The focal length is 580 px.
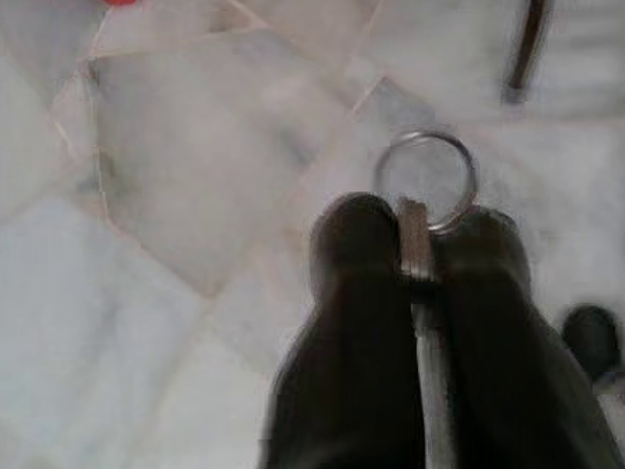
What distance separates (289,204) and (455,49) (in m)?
0.264

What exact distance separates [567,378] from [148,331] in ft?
2.319

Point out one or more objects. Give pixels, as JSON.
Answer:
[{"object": "round ring", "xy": [424, 178]}]

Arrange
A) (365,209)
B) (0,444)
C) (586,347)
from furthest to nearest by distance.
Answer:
(0,444)
(586,347)
(365,209)

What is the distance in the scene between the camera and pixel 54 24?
2.525ft

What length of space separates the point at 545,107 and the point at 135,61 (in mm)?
503

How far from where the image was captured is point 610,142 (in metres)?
0.595

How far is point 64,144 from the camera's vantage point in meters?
0.759

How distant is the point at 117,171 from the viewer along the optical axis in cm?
74.0

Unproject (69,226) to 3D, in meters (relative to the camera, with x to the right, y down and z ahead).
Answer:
(-0.304, -0.011, 0.754)

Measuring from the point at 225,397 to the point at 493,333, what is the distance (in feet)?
2.196

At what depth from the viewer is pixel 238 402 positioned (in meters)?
0.694

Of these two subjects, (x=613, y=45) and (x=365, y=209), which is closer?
(x=365, y=209)

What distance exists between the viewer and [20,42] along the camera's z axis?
78.1 cm

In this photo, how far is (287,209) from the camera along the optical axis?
68.5cm

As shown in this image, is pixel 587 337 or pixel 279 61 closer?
pixel 587 337

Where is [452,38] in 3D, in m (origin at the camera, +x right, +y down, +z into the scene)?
(0.160, -0.226, 0.642)

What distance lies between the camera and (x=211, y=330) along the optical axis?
27.71 inches
